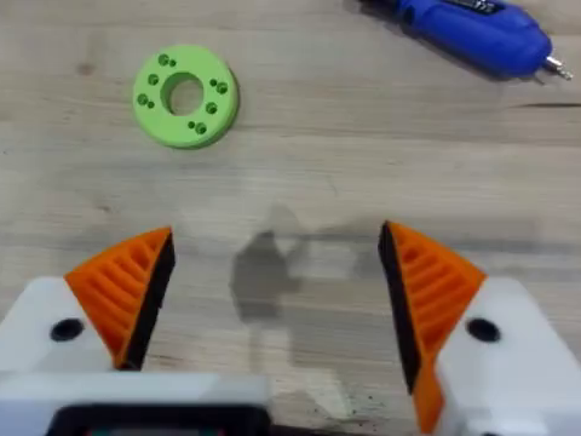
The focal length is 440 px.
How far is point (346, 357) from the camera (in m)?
0.371
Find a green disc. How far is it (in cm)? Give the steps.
Location: (185, 62)
Opposite edges: (148, 60), (222, 134)
Apparent span = sqrt((222 - 148)^2 + (134 - 60)^2) = 105 px
Physical span: about 9.1 cm
Distance = focal length * physical span / apparent span = 440 * 9.1 / 105 = 38.1 cm
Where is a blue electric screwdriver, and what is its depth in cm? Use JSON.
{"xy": [487, 30], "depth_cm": 33.4}
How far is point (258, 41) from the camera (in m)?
0.393
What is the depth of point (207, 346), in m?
0.385
